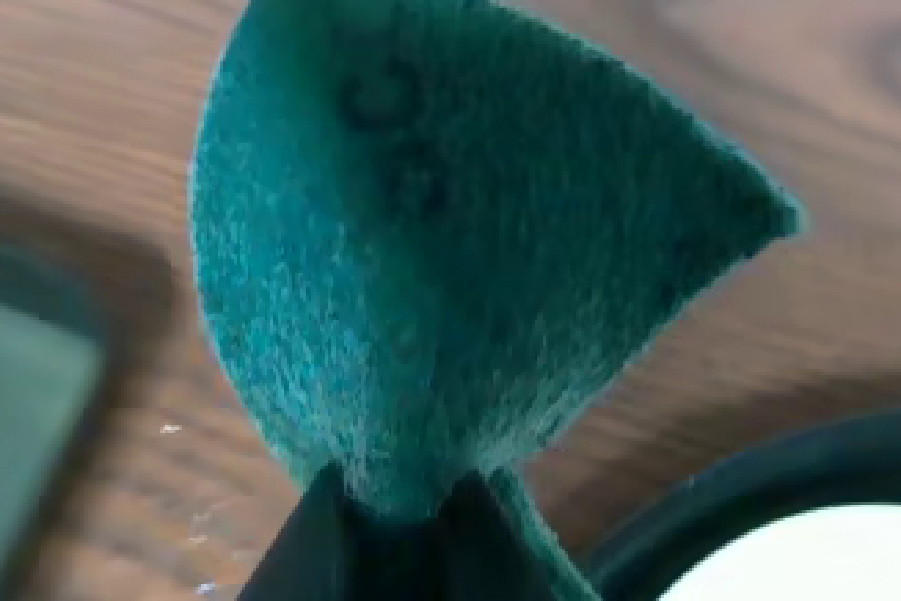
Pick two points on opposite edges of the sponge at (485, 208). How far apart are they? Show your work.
Actual span ≈ 5.1 cm
Endpoints: (372, 522), (550, 29)
Apparent span = √((550 − 372)² + (522 − 29)²) = 524 px
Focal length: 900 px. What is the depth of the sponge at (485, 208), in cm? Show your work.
Depth = focal length × actual span ÷ apparent span = 900 × 5.1 ÷ 524 = 8.8 cm
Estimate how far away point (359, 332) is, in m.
0.086
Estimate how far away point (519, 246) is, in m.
0.087
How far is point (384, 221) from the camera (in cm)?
8.5
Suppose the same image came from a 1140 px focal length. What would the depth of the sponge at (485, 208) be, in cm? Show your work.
Depth = focal length × actual span ÷ apparent span = 1140 × 5.1 ÷ 524 = 11.1 cm
